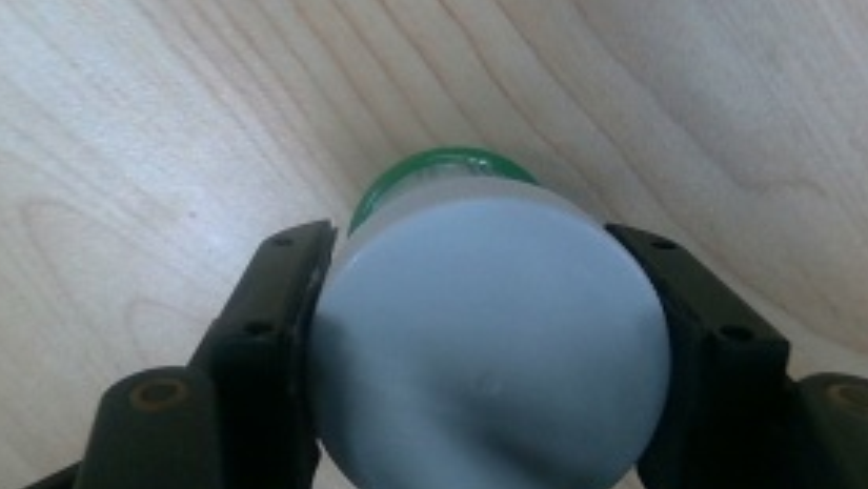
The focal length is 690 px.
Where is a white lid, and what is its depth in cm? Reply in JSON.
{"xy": [487, 339], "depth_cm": 7.7}
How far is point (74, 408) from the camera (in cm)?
15.5
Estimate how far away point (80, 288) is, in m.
0.149
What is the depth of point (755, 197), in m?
0.149
